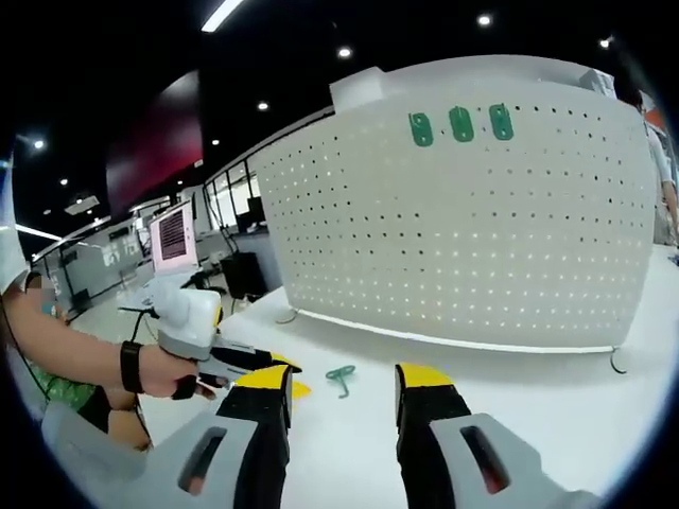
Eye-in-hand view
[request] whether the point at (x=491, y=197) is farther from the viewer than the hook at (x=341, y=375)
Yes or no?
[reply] No
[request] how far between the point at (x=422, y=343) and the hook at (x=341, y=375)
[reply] 14.3 centimeters
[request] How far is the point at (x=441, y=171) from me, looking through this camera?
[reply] 23.8 centimeters
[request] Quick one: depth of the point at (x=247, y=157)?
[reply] 464.6 centimeters
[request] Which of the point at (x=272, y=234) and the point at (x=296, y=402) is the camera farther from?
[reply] The point at (x=272, y=234)
